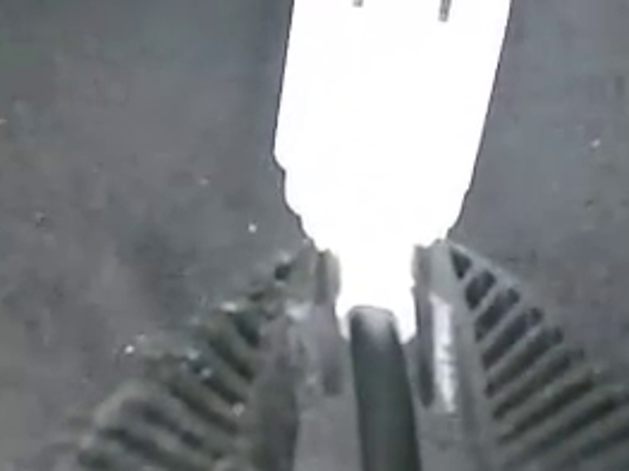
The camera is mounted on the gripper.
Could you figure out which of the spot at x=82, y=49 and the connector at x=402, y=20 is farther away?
The spot at x=82, y=49.
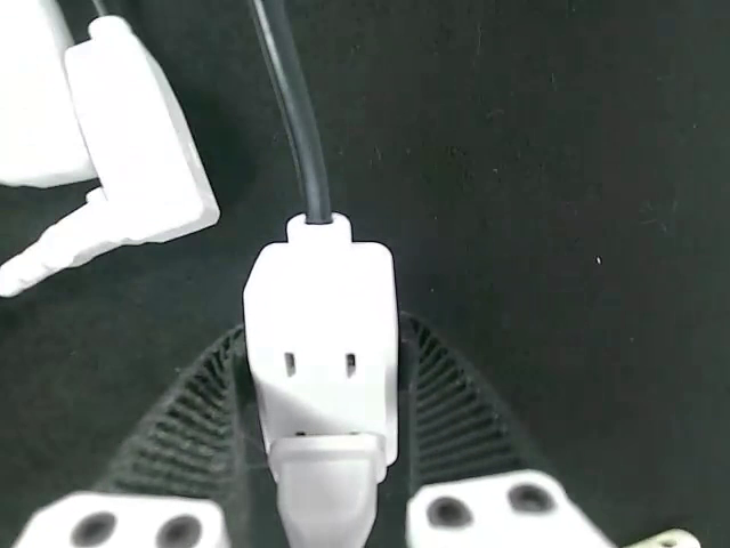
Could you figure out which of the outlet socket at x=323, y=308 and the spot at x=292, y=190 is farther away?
The spot at x=292, y=190.
